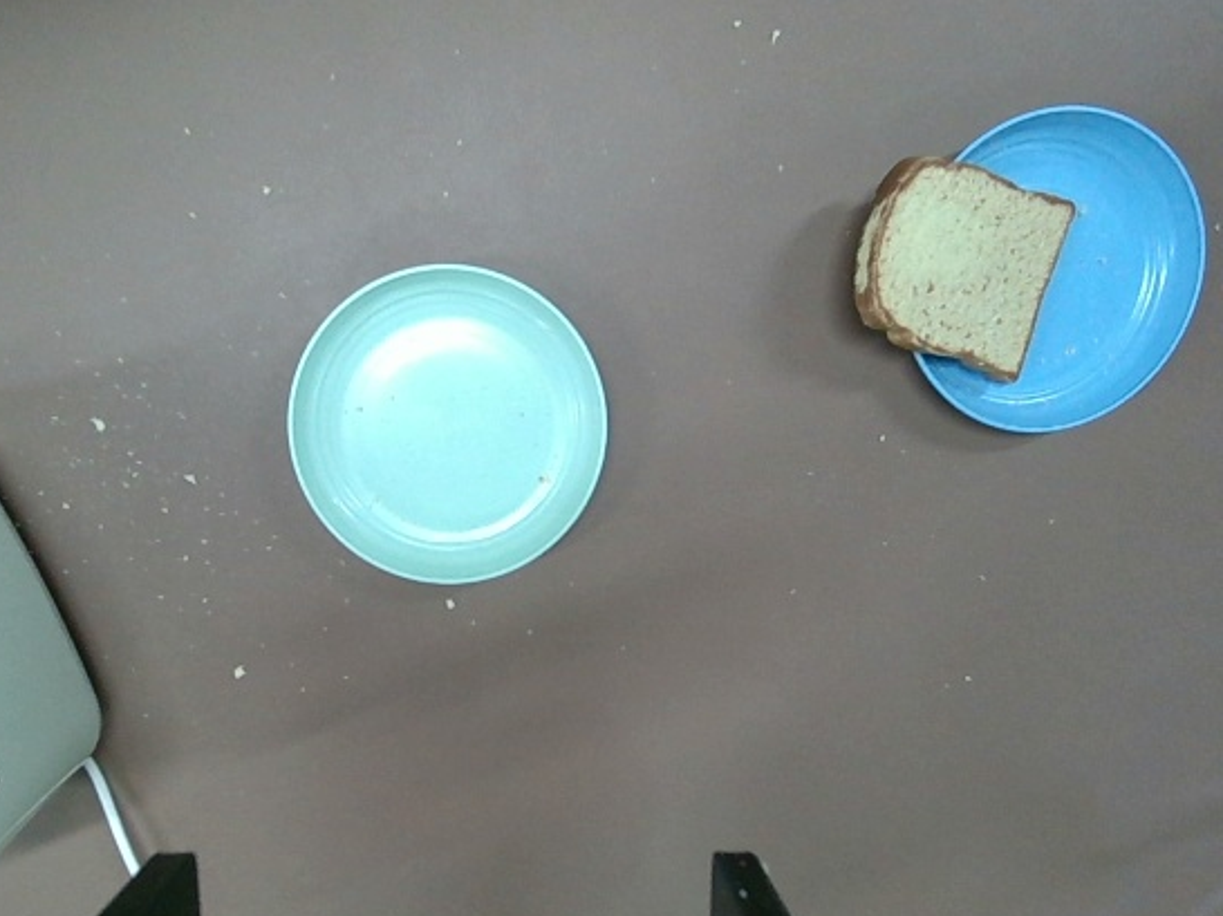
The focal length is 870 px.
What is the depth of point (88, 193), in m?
0.519
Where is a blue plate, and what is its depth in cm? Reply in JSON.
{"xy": [1125, 285], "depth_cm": 56.1}
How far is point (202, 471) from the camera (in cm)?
55.9
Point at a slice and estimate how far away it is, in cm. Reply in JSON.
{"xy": [962, 247], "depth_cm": 51.5}
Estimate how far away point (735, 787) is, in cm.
63.1
